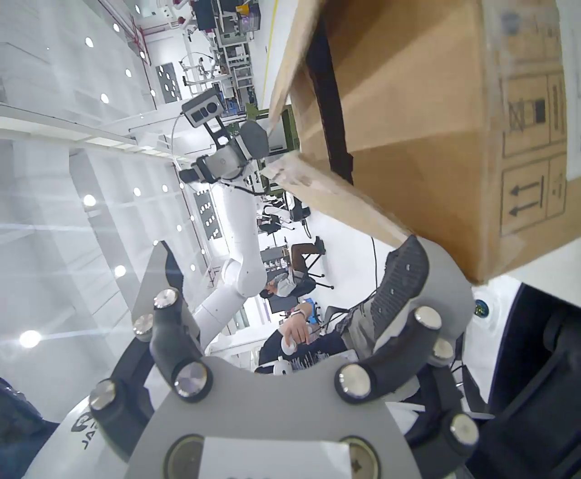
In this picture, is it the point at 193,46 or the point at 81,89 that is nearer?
the point at 81,89

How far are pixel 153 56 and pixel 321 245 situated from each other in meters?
6.935

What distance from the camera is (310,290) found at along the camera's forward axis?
309.9 centimetres

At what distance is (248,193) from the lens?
0.484 m

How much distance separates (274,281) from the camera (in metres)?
3.241

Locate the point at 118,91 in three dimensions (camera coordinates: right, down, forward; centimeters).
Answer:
(-388.3, -337.0, 487.3)

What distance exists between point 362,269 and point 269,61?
11.995 ft

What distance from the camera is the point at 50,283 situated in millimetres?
3235

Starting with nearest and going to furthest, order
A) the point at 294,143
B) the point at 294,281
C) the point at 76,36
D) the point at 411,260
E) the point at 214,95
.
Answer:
the point at 411,260, the point at 214,95, the point at 294,143, the point at 294,281, the point at 76,36

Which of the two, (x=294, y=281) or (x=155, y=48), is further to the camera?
(x=155, y=48)

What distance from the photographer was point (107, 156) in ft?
15.510

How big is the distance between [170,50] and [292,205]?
590.9 centimetres

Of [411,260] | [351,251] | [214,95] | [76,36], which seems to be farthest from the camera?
[76,36]

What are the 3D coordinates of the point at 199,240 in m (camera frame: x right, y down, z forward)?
(-2.787, 0.261, 7.235)

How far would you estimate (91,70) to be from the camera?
4083 mm

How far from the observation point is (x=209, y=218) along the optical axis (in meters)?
7.120

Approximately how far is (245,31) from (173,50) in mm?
3247

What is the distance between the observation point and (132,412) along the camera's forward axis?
60 millimetres

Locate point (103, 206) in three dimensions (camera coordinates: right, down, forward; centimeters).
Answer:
(-378.7, -57.3, 447.4)

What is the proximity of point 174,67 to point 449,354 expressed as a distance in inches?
308.97

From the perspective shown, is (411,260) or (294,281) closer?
(411,260)

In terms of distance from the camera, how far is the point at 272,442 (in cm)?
4.6
